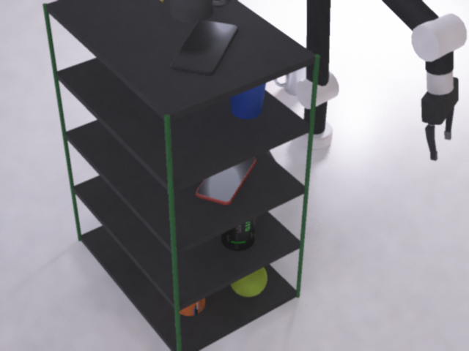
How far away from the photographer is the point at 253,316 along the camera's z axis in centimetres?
180.7

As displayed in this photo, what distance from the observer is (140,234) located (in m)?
1.777

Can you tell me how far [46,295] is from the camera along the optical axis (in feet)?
6.111

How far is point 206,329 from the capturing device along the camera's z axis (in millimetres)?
1779

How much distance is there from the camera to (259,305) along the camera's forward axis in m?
1.829

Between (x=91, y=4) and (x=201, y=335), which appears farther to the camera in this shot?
(x=201, y=335)

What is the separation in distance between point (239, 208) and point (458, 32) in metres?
0.552

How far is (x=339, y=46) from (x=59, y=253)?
112.0cm

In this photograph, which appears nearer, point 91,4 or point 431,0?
point 91,4

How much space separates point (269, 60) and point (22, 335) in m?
0.778

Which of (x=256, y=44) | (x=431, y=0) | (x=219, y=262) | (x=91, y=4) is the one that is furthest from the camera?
(x=431, y=0)

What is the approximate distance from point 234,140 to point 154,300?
0.471 m

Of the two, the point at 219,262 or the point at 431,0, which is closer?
the point at 219,262

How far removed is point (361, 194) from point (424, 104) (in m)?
0.394

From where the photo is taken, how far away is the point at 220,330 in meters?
1.777

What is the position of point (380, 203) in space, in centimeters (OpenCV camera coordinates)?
(34.8, 6.7, 209.3)

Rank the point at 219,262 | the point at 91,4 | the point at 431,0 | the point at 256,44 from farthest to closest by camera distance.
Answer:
the point at 431,0 → the point at 219,262 → the point at 91,4 → the point at 256,44

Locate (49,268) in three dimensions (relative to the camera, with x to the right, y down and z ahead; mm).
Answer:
(-405, 203, 1924)

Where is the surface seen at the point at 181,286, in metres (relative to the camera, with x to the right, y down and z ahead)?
(-0.101, 0.211, 1.671)

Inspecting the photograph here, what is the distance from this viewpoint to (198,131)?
5.108 feet

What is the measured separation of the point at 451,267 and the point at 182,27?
2.730 ft

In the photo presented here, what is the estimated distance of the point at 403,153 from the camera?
2237mm

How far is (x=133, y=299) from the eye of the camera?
183.9cm
